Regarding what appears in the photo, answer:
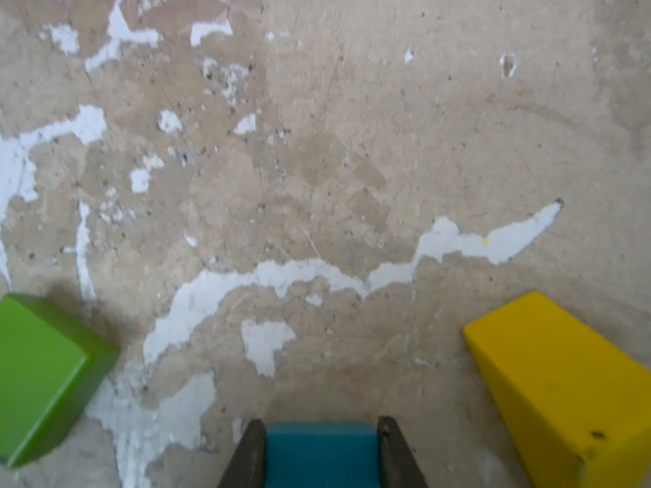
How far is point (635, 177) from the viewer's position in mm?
126

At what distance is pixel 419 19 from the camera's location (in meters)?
0.134

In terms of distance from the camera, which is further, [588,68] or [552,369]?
[588,68]

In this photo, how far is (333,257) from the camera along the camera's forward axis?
11.2 centimetres

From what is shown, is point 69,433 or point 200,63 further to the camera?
point 200,63

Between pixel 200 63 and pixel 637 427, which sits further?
pixel 200 63

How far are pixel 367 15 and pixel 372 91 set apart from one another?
31 mm

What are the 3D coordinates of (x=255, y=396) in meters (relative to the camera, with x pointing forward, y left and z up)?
(0.101, 0.021, -0.042)

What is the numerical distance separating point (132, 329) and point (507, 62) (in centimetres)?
15.8

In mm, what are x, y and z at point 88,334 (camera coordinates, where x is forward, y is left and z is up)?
(96, 67, -24)

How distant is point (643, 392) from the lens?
8.3cm

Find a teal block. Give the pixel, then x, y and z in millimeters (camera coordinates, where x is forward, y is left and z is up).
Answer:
[322,487], at (80, 1, -53)

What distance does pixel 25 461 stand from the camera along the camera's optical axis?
8.3 cm

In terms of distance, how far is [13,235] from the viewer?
0.349 ft

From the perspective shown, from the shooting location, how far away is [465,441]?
103 mm

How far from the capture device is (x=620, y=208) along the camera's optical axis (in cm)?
12.2

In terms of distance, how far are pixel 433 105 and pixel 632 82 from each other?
0.079m

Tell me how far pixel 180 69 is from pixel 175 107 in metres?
0.014
